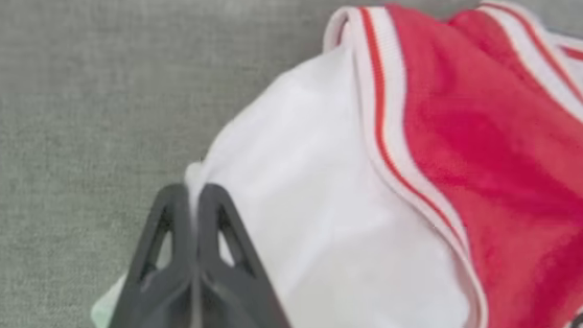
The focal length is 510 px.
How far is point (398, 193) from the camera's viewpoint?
0.180 m

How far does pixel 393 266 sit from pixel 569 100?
96 millimetres

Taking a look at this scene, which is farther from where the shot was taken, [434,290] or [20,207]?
[434,290]

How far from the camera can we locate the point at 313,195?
0.164m

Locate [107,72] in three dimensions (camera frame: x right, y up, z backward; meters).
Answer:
(-0.062, 0.031, -0.167)

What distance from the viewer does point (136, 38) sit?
0.561 feet

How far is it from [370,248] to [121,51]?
0.106 metres

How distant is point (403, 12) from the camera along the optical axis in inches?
7.35

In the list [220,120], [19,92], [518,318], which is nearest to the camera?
[19,92]

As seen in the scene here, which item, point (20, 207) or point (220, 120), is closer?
point (20, 207)

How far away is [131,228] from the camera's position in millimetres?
172

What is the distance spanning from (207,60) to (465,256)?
0.371 feet

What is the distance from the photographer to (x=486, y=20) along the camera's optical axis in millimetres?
203

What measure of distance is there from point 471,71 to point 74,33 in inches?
5.41

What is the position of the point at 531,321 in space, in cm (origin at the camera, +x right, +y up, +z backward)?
(8.9, -5.9, -21.0)

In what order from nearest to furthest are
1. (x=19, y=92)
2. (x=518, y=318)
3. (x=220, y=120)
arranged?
(x=19, y=92) → (x=220, y=120) → (x=518, y=318)

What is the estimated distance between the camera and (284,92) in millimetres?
160

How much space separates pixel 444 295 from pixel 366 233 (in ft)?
0.125

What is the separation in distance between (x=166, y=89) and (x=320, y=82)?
52 millimetres

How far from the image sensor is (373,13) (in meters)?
0.180

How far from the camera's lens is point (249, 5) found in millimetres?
186

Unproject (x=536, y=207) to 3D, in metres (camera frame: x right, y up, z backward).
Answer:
(0.091, -0.016, -0.210)
